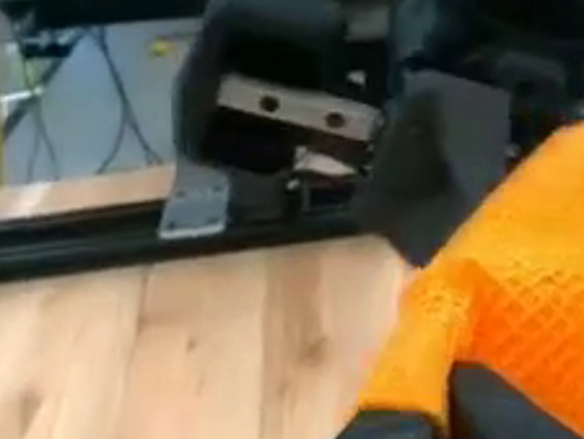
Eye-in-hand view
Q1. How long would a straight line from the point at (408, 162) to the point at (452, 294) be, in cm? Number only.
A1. 13.3

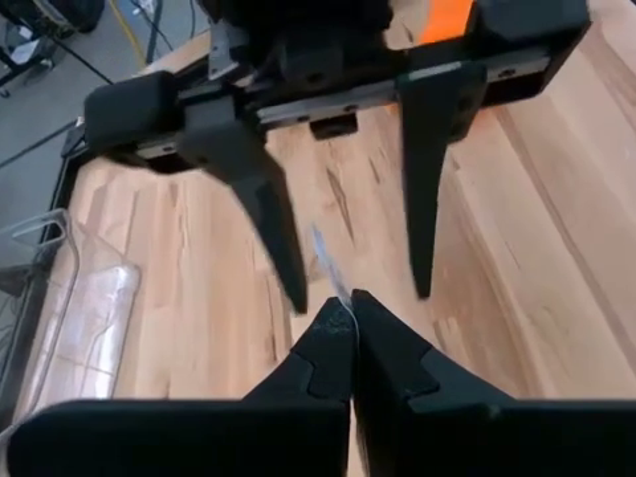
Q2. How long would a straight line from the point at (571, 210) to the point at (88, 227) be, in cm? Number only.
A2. 57.9

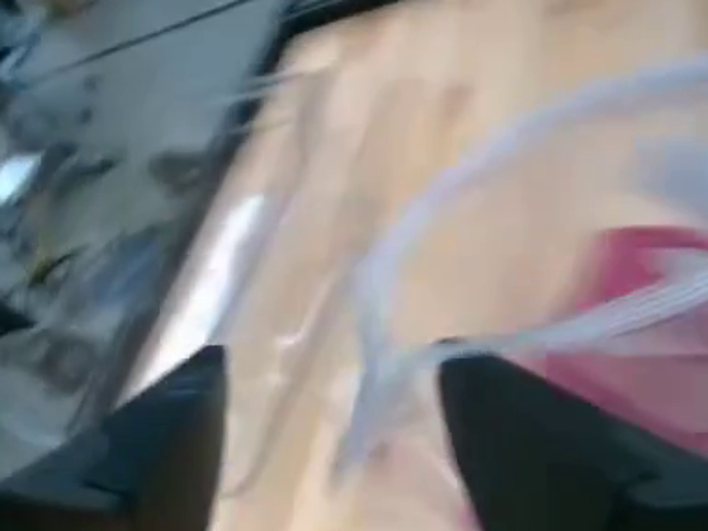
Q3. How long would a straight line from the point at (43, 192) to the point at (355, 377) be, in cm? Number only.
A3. 281.2

